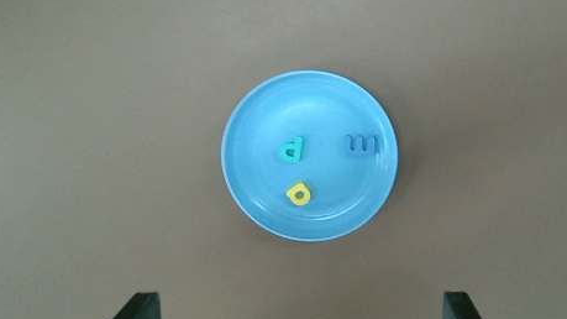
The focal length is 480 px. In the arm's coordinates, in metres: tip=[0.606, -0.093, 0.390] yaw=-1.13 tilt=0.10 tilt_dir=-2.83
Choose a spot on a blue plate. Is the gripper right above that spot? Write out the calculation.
Blue plate: pixel (305, 111)
Spot straight below the gripper: (329, 111)
Error right in the image ~ -0.026 m
Error up in the image ~ 0.000 m
Image right, in the arm's axes = (cos(yaw), sin(yaw)) = (cos(-1.13), sin(-1.13)) = (0.427, -0.904)
Image up, in the arm's axes = (-sin(yaw), cos(yaw)) = (0.904, 0.427)
Move = error right * image right + error up * image up = -0.026 * (0.427, -0.904) + 0.000 * (0.904, 0.427) = (-0.011, 0.024) m
Goal = tip + move = (0.606, -0.093) + (-0.011, 0.024) = (0.595, -0.069) m
Length of the move = sqrt((-0.011)**2 + 0.024**2) = 0.026 m
Lined up (within 0.02 m)? 0.026 >= 0.02, so no
